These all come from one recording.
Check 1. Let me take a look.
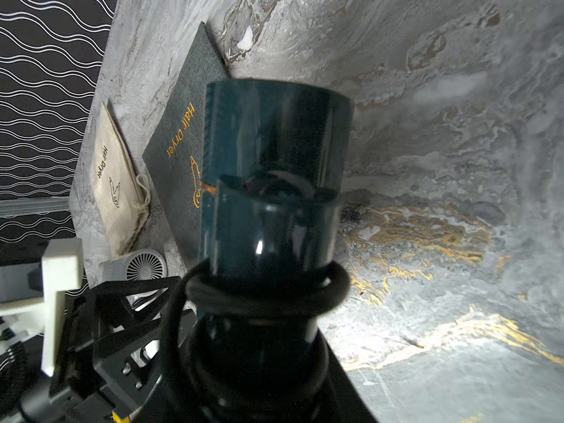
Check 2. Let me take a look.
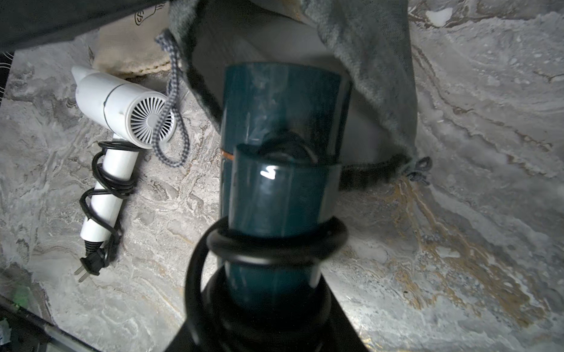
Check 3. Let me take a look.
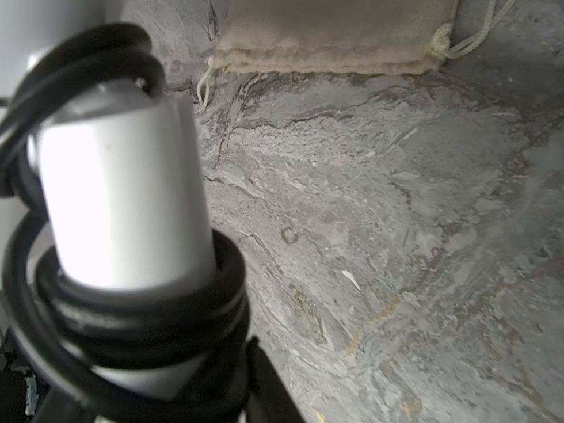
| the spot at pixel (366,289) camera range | 274 mm |
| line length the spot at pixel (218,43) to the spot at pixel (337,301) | 247 mm |
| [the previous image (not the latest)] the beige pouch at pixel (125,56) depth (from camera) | 306 mm |
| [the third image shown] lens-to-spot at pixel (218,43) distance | 369 mm |
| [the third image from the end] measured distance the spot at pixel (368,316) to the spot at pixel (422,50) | 175 mm |
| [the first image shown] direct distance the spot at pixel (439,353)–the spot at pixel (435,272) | 51 mm |
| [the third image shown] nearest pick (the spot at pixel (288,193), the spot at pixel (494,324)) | the spot at pixel (494,324) |
